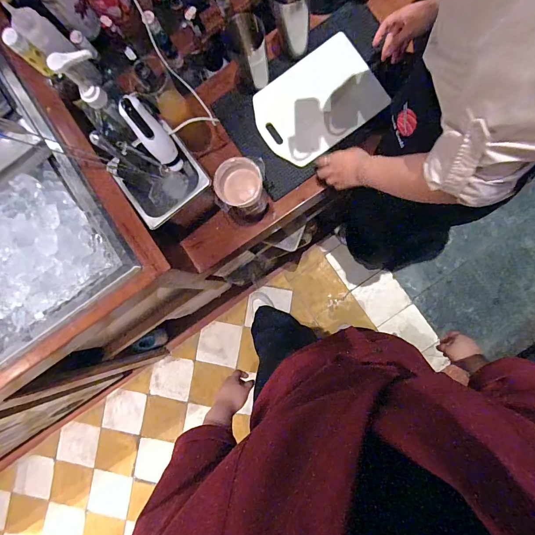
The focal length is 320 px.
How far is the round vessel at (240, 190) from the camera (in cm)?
71.4
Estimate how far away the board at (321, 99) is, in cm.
75.8
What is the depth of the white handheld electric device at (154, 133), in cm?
61.6
